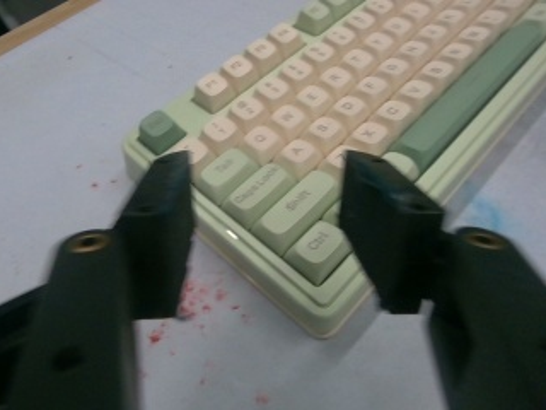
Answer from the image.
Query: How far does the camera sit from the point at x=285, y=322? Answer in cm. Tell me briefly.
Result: 15.6 cm from the camera.
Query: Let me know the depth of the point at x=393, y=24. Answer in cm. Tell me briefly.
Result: Close to 22.0 cm.
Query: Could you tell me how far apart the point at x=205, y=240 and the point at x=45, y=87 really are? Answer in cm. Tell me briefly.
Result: Around 22.0 cm.
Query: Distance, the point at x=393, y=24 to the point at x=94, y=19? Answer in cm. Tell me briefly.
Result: Straight line: 28.9 cm.
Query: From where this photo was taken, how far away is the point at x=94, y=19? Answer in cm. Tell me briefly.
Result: 35.1 cm.
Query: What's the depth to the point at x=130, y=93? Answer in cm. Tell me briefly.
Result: It's about 26.9 cm away.
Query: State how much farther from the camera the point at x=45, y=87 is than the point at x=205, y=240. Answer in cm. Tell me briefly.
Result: It's 11.0 cm deeper.
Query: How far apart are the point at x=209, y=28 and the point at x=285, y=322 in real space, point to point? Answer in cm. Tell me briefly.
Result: Somewhere around 25.8 cm.
